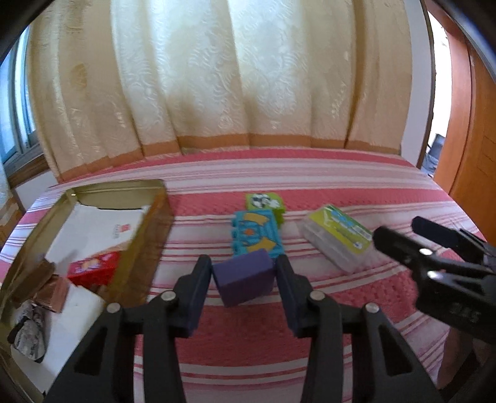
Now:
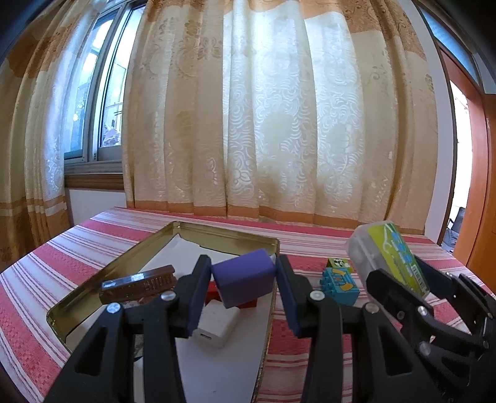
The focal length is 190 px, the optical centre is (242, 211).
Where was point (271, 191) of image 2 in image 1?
[187, 117]
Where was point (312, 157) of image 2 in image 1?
[228, 64]
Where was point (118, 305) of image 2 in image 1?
on the gripper
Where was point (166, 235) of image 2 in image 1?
[64, 207]
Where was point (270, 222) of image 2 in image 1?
[195, 152]
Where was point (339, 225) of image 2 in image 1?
[285, 143]
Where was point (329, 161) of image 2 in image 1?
[258, 67]
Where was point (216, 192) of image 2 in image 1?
[126, 136]
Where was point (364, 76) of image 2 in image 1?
out of view
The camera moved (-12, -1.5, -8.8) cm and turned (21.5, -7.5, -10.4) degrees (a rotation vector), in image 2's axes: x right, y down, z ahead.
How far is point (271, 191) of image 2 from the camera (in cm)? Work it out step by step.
Same point in image 1: (187, 117)
Lens distortion: too large to triangulate
Depth by eye ≈ 51.8 cm
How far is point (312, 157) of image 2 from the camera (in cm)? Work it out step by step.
Same point in image 1: (228, 64)
Lens distortion: too large to triangulate
Depth by eye ≈ 45.1 cm
